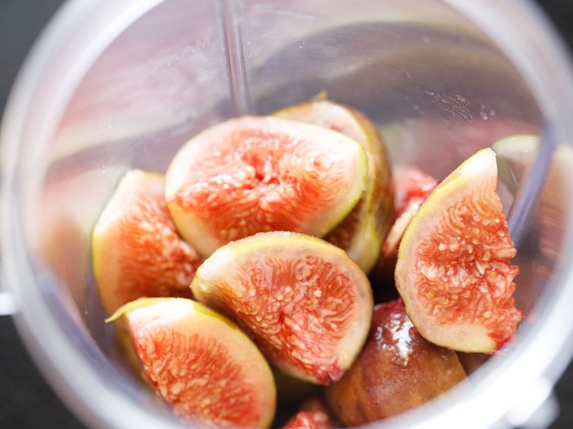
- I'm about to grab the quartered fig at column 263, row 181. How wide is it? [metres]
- 0.027 metres
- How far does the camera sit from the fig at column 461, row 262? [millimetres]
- 214 millimetres
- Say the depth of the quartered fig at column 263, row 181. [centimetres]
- 23.0 centimetres
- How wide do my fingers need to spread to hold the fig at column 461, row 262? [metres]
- 0.026 metres
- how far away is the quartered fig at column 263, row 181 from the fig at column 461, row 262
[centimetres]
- 5.2 centimetres
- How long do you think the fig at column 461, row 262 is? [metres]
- 0.042 metres
